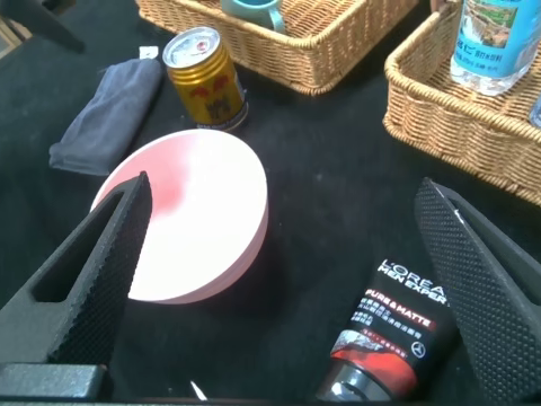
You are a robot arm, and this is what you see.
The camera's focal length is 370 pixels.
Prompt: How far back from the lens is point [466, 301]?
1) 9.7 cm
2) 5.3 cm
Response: 1

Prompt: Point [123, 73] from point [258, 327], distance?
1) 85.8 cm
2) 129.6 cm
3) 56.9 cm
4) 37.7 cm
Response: 4

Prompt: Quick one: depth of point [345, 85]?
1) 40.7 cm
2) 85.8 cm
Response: 1

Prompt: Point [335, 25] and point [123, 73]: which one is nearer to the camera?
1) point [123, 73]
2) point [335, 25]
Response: 2

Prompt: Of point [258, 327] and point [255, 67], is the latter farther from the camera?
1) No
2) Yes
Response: 2

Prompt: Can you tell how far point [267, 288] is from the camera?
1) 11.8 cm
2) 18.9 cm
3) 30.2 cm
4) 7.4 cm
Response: 3

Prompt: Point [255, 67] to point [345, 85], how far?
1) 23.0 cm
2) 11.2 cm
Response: 2

